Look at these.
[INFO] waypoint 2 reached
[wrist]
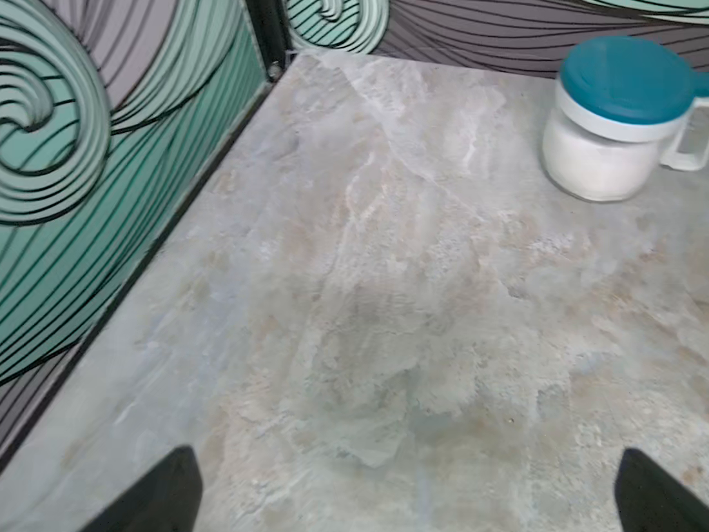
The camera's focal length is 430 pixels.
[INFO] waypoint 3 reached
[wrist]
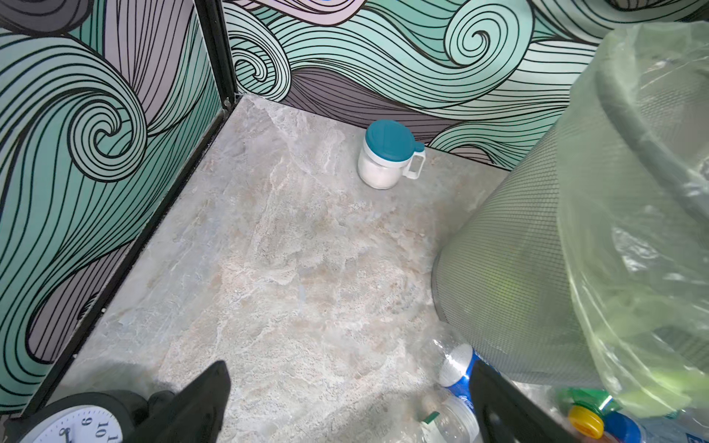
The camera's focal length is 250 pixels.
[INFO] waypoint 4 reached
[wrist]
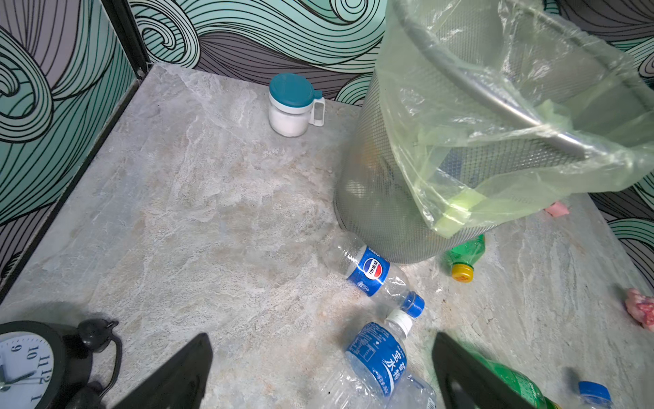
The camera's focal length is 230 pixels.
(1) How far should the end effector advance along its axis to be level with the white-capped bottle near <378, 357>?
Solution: 10.3cm
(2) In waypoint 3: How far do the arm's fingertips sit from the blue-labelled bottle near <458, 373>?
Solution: 24.8cm
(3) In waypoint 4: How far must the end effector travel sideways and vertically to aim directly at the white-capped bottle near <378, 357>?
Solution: 6.7cm right / 17.1cm down
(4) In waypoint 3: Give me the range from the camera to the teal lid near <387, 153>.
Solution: 38.8cm
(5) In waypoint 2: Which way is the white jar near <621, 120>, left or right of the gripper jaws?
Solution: Right
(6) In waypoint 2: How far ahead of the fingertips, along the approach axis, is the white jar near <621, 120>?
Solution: 20.1cm
